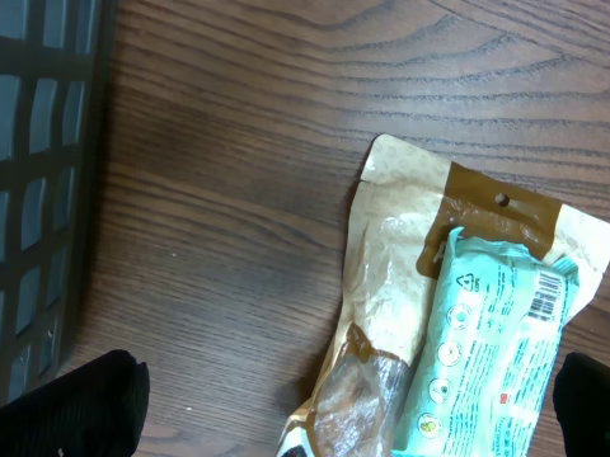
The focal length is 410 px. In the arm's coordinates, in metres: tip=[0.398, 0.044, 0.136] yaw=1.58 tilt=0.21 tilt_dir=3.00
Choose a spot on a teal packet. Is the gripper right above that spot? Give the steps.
Teal packet: pixel (506, 293)
Spot straight below the gripper: (328, 226)
Error right in the image ≈ 0.087 m
Error up in the image ≈ -0.023 m
Image right, in the arm's axes = (cos(yaw), sin(yaw)) = (cos(1.58), sin(1.58)) = (-0.009, 1.000)
Image up, in the arm's axes = (-sin(yaw), cos(yaw)) = (-1.000, -0.009)
Move = error right × image right + error up × image up = 0.087 × (-0.009, 1.000) + (-0.023) × (-1.000, -0.009) = (0.022, 0.087) m
Goal = tip + move = (0.398, 0.044) + (0.022, 0.087) = (0.420, 0.131) m
Distance to move = √(0.022² + 0.087²) = 0.090 m
Lined up (within 0.02 m)? 0.090 ≥ 0.02, so no
